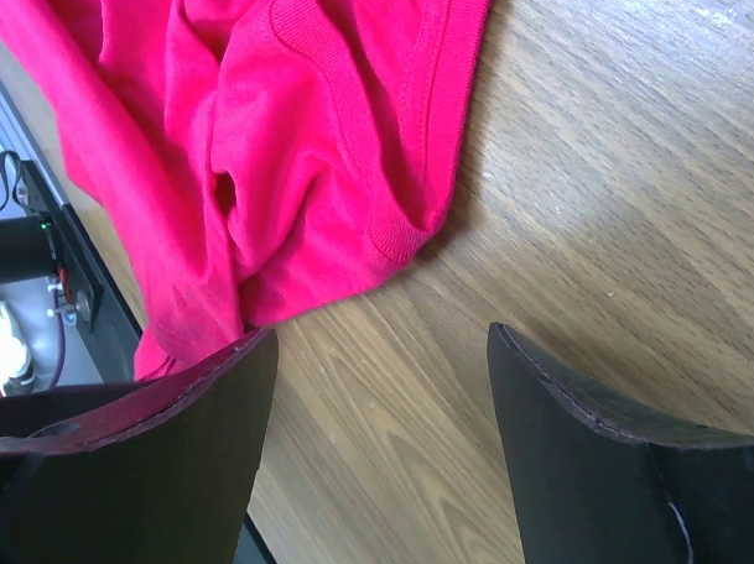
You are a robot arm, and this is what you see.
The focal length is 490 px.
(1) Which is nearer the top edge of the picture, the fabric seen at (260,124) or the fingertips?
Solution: The fabric seen at (260,124) is closer to the top edge than the fingertips.
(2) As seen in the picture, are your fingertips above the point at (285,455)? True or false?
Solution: True.
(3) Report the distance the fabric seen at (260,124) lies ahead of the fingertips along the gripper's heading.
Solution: Estimated 8.7 centimetres.
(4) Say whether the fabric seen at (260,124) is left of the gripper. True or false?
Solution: True.
